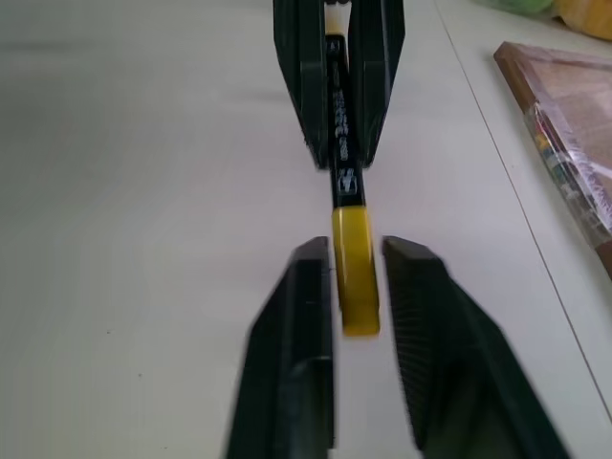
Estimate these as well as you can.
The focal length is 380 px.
pixel [585, 411] distance to camera: 8.6 inches
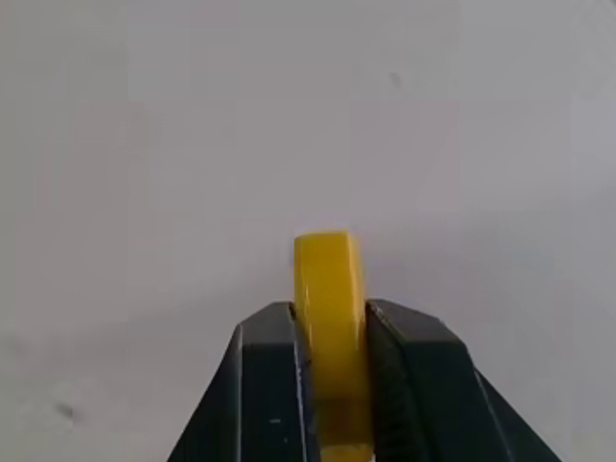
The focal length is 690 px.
the cap at [329, 333] distance to camera: 3.6 inches
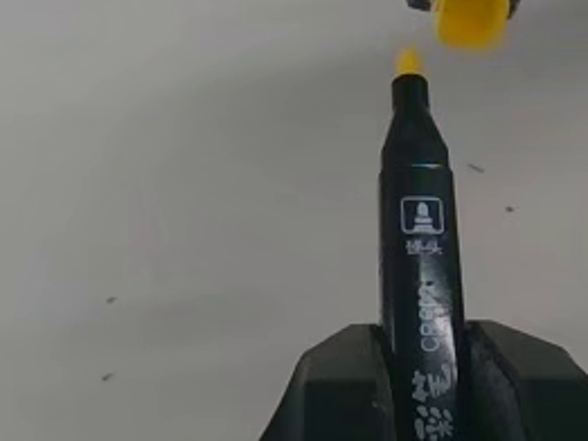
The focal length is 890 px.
pixel [384, 417] distance to camera: 2.8 inches
